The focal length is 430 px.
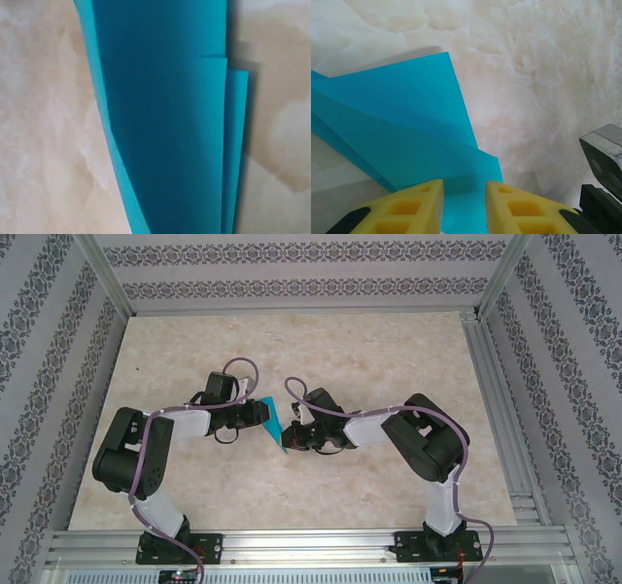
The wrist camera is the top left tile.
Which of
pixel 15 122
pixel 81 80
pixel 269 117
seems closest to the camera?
pixel 269 117

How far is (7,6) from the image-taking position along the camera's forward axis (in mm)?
159

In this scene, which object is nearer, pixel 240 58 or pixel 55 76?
pixel 240 58

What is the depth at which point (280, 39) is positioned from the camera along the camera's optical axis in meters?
0.073

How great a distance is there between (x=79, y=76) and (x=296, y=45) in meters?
0.069

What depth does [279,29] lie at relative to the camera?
0.073 metres

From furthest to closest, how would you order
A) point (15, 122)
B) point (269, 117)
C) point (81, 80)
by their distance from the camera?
point (15, 122) > point (81, 80) > point (269, 117)

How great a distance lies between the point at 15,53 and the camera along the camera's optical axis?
156 millimetres

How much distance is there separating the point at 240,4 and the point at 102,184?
0.061 metres

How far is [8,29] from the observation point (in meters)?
0.160

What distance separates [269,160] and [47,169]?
0.288 feet

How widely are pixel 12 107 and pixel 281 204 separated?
4.65 inches

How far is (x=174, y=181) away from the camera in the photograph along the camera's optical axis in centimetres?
8.4

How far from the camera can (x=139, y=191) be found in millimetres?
86

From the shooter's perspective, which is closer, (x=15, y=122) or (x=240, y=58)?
(x=240, y=58)

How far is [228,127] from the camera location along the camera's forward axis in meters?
0.078

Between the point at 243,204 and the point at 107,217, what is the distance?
48mm

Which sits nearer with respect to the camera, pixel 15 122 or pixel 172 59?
pixel 172 59

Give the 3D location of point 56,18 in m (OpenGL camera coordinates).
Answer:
(-0.030, 0.029, -0.132)

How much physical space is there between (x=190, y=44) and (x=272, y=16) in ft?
0.050

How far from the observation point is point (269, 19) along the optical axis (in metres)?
0.074

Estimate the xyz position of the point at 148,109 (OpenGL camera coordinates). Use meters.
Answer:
(-0.001, 0.001, -0.084)

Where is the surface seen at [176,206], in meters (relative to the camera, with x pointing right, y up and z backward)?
(0.004, -0.018, -0.084)
